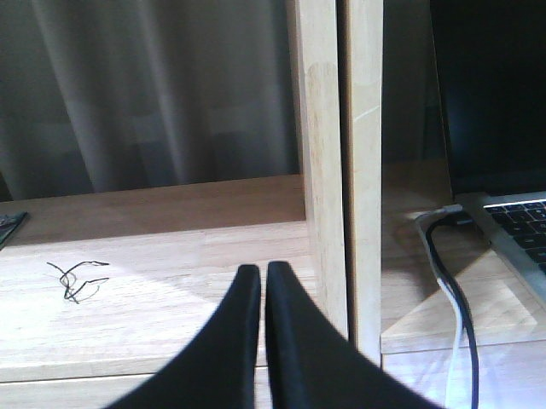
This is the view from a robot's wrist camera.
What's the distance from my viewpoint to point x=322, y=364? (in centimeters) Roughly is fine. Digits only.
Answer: 7
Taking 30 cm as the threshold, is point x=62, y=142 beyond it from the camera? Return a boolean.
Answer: true
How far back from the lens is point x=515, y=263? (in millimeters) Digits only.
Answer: 345
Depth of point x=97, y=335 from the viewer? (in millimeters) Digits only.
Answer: 341
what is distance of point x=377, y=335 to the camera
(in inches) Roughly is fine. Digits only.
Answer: 12
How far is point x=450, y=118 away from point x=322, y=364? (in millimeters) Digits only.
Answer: 432
